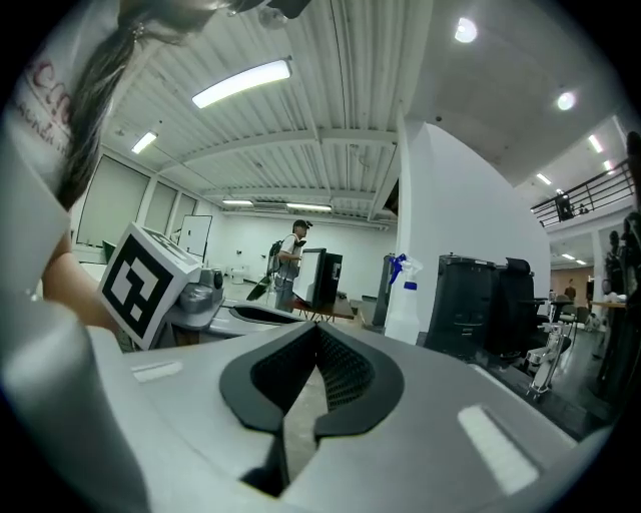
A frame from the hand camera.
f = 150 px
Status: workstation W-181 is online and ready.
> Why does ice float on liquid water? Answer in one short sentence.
Ice floats because it is less dense than liquid water.
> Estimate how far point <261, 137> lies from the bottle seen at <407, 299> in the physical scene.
around 2.652 metres
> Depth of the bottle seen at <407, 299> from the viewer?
around 0.303 metres
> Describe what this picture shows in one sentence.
A wide-angle view past dark gripper jaws shows a bright indoor workspace with a spray bottle, a cube bearing a black-and-white marker, black equipment and a person in a cap standing in the background.
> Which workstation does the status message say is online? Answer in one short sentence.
The workstation that is online is W-181.
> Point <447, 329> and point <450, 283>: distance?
around 0.381 metres
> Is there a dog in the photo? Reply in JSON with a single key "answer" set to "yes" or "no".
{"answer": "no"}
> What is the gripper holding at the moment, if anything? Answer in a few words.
Nothing visible
